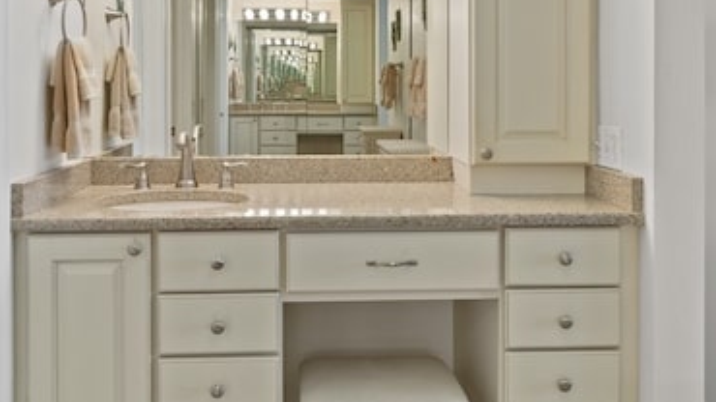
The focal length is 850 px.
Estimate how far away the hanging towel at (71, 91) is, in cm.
241.0
